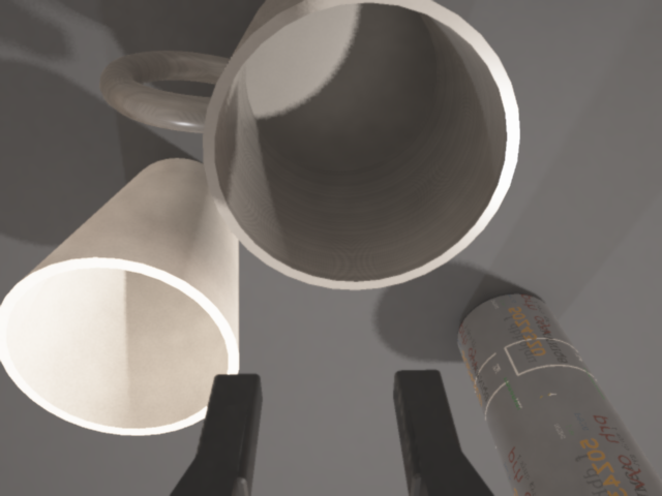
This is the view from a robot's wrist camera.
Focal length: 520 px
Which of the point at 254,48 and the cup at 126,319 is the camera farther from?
The cup at 126,319.
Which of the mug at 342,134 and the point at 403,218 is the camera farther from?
The mug at 342,134.
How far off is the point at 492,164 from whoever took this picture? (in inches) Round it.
6 inches.
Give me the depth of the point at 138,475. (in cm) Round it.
34 centimetres.
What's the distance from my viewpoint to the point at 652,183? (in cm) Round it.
25 centimetres.
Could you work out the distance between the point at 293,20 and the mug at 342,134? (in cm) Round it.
11 centimetres.
